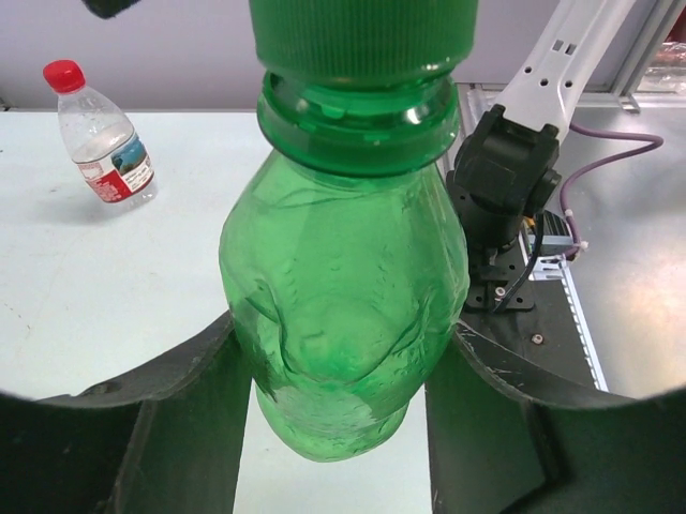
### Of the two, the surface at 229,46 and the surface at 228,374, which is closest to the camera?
surface at 228,374

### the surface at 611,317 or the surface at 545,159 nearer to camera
surface at 545,159

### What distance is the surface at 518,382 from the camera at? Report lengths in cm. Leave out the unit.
7.9

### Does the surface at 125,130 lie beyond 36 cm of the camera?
Yes

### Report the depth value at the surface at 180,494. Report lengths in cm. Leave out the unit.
7.9

